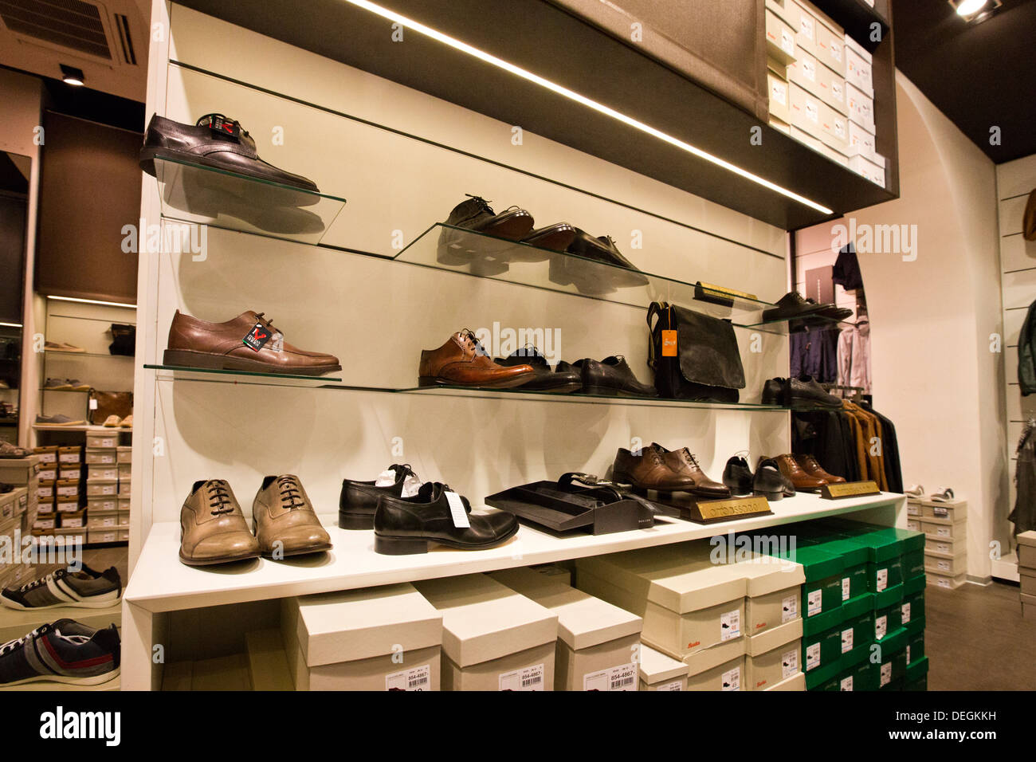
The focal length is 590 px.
Query: what is distance of the brown lace-up dress shoe at (241, 347) to the camera
Answer in millimetres. No need to be exact.
Result: 937 mm
Query: What's the depth to the black leather dress shoe at (221, 155)? Answer in millimetres. No need to be exact.
Result: 920 mm
Query: The shoe box with barcode label at (362, 641) — depth? Answer in millimetres. No need to be exact.
Result: 745 mm
Query: Estimate the distance that separates the black leather dress shoe at (221, 155) and the brown lace-up dress shoe at (241, 347). Answer in millimetres. No need to be exact.
Result: 300 mm
